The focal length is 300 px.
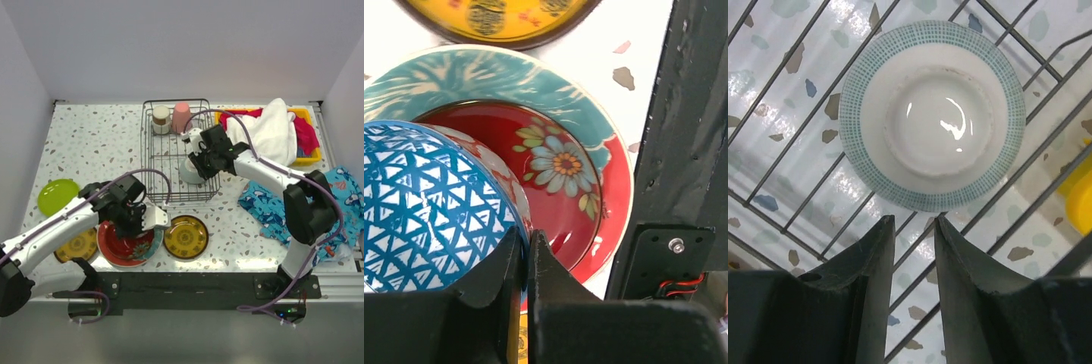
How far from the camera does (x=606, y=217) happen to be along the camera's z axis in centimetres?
22.7

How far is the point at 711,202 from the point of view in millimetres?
248

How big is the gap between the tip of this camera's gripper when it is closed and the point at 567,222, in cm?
8.1

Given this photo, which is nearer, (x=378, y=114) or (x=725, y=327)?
(x=378, y=114)

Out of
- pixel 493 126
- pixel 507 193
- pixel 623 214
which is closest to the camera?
pixel 507 193

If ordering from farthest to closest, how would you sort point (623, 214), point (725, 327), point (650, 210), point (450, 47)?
point (725, 327)
point (650, 210)
point (623, 214)
point (450, 47)

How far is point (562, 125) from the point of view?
0.199 m

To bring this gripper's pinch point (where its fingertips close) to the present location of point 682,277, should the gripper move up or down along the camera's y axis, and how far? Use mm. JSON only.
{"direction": "down", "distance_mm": 67}

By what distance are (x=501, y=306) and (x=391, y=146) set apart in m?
0.130

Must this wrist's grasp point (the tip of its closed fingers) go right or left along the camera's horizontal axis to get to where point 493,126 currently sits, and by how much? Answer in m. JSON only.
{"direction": "left", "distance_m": 0.024}

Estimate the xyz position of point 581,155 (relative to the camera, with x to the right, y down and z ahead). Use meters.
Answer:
(0.024, -0.017, 0.194)

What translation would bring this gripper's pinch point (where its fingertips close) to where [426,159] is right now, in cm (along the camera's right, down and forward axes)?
(-6.0, -3.9, 2.2)

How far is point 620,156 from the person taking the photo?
0.201m

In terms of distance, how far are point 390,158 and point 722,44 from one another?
0.222 meters

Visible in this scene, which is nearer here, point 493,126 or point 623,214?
point 493,126

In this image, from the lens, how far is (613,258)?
27.5 cm

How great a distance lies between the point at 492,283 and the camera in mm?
79

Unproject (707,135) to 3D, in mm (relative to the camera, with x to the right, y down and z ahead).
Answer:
(122, -35, 223)

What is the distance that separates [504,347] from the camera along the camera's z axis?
0.197 feet

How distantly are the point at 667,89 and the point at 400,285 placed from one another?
0.703 ft

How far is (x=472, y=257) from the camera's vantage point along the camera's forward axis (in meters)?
0.178

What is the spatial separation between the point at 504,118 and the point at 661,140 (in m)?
0.120

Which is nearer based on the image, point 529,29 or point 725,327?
point 529,29

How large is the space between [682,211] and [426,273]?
8.07 inches

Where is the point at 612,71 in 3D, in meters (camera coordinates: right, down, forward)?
(0.045, -0.075, 0.202)

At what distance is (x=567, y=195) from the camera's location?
0.709 feet
